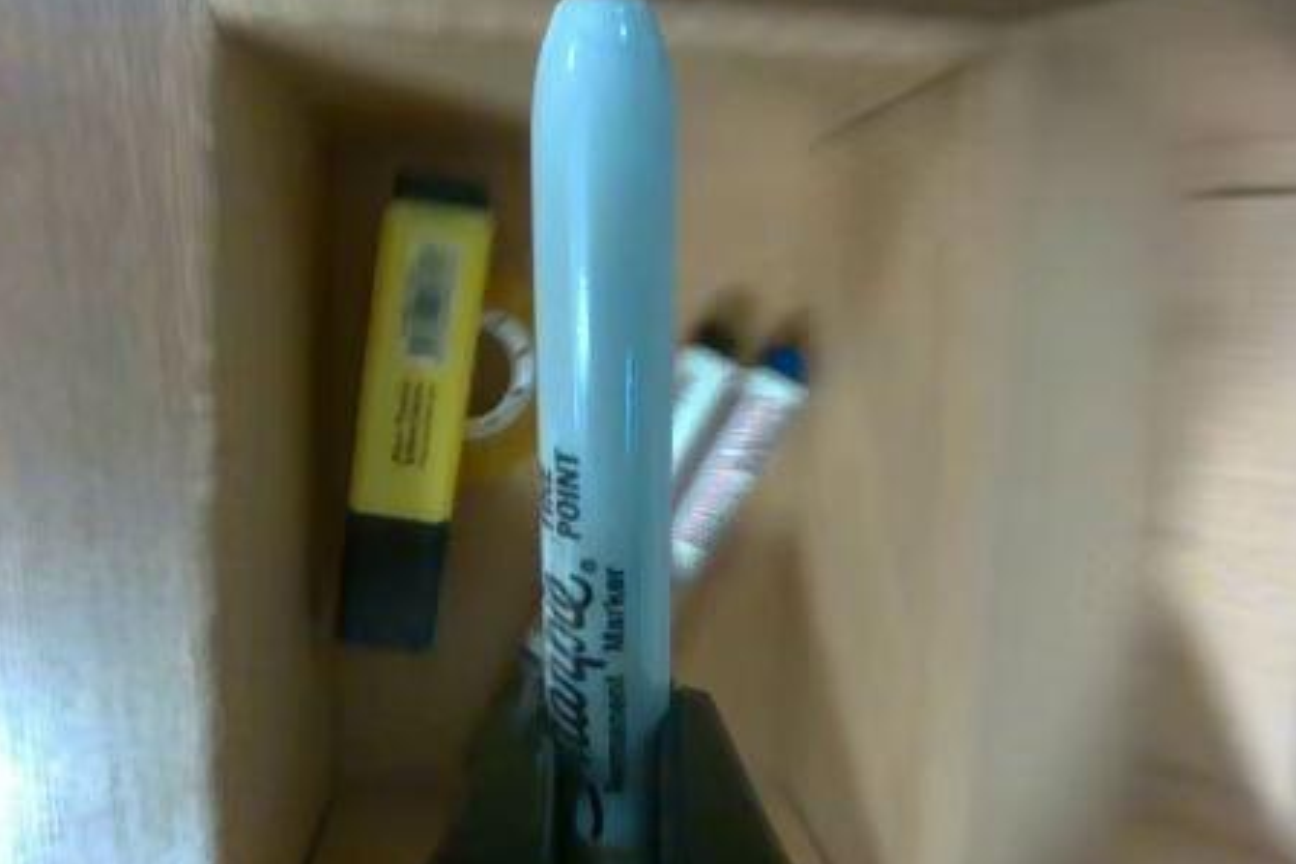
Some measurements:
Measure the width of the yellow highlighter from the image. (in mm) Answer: 25
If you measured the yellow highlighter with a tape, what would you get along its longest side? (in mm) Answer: 115
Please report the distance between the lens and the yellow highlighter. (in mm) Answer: 220
